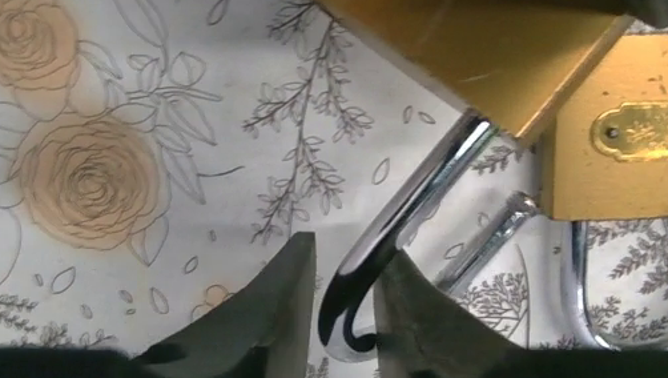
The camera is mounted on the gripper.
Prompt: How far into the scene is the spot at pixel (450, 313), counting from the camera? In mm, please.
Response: 91 mm or so.

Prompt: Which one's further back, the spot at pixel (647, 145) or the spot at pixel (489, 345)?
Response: The spot at pixel (647, 145) is the farther one.

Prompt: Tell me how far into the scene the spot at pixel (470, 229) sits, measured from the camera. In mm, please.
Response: About 170 mm from the camera.

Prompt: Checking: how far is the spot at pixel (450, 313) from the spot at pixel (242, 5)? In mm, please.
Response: About 100 mm apart.

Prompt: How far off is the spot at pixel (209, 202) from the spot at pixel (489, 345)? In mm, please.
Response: 104 mm

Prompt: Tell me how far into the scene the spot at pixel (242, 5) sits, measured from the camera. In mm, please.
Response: Its depth is about 151 mm.

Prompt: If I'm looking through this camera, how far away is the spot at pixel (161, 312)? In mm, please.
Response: Maybe 172 mm.

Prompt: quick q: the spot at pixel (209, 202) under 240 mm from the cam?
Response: yes

